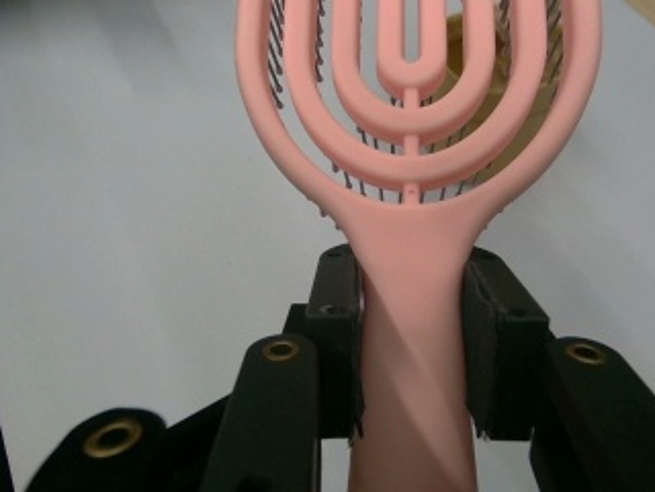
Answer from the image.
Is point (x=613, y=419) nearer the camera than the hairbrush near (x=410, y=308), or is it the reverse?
Point (x=613, y=419).
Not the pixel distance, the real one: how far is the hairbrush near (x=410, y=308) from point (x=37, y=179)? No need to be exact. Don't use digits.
Thirty centimetres.
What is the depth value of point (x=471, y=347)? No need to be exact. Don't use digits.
Eight centimetres.
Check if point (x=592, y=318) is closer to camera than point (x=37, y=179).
Yep.
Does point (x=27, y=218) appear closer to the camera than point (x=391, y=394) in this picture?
Nope.
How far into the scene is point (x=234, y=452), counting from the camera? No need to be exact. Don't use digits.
Five centimetres.
